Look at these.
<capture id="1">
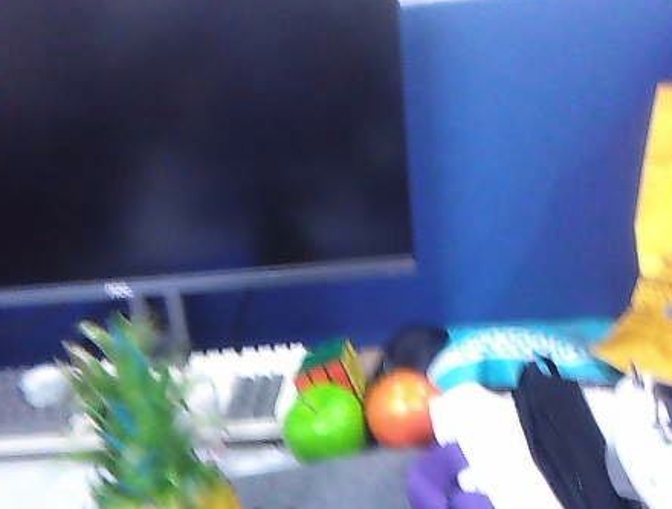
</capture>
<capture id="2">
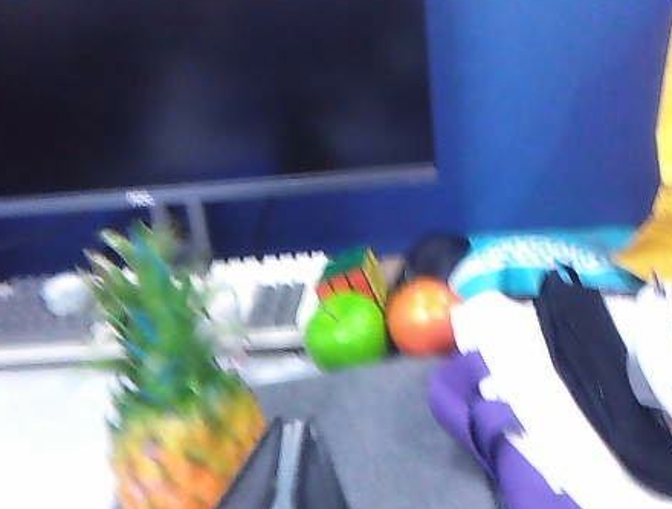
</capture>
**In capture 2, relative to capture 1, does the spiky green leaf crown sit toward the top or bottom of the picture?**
top

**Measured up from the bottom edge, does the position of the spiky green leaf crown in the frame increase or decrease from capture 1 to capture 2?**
increase

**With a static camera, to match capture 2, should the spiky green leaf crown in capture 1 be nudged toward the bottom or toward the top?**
toward the top

